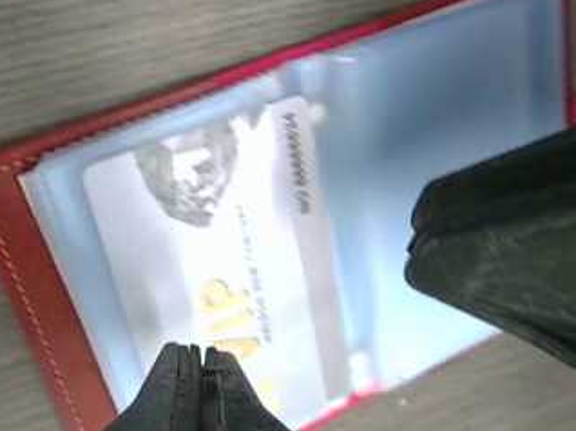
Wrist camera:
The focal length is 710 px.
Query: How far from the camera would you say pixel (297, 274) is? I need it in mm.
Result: In camera coordinates, pixel (297, 274) has a depth of 179 millimeters.
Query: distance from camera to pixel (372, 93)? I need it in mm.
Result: Pixel (372, 93) appears at a camera distance of 175 millimeters.
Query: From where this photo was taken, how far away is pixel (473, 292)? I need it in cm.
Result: The estimated depth of pixel (473, 292) from the camera is 14.4 centimeters.
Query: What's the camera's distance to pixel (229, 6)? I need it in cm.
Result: From where the picture was taken, pixel (229, 6) is about 15.8 centimeters away.
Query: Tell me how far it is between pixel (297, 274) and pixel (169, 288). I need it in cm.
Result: The direct distance between pixel (297, 274) and pixel (169, 288) works out to 3.4 centimeters.
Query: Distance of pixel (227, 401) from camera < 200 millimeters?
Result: yes
